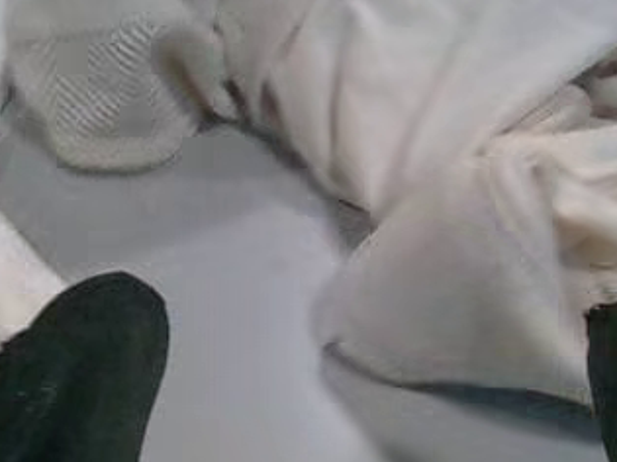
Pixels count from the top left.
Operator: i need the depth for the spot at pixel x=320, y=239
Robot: 21.1 centimeters
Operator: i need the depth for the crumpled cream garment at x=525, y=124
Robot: 18.6 centimeters
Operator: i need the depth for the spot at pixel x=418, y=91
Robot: 19.9 centimeters
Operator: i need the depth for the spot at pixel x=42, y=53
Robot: 22.4 centimeters
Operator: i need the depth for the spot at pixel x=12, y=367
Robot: 7.5 centimeters
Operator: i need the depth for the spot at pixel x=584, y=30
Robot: 20.3 centimeters
